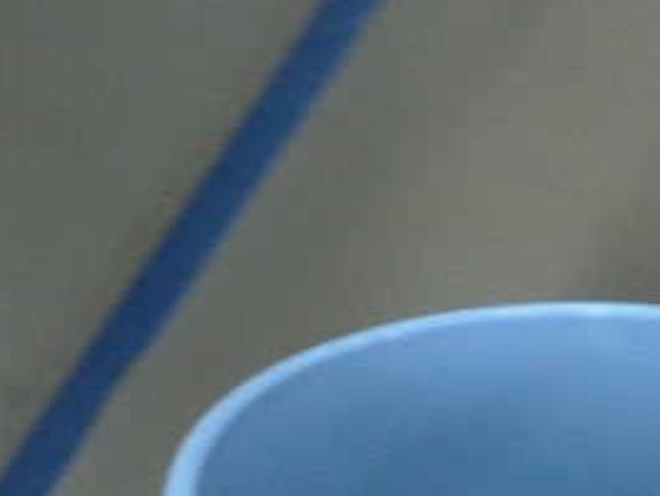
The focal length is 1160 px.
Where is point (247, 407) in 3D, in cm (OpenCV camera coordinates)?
(-1.4, 2.7, 20.6)

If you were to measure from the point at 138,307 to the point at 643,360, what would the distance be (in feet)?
0.317

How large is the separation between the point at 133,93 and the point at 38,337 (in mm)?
50

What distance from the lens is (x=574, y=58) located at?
223 mm

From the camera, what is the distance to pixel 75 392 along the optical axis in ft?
0.763

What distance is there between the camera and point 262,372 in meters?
0.230

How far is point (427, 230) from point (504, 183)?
1.8 centimetres

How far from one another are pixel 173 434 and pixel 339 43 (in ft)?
0.269

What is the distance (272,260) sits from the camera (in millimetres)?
229

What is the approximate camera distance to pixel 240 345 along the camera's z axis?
0.755ft

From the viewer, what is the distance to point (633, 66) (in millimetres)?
223

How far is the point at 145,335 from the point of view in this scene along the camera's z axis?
0.231 m

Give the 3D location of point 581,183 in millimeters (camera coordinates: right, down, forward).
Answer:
(49, -13, 225)

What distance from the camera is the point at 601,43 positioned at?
22.3 cm

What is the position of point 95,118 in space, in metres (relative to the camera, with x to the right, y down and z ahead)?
(-0.045, -0.025, 0.230)

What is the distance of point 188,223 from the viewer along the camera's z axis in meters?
0.230

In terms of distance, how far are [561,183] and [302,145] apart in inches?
2.02

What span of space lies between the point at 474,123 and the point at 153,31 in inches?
2.58
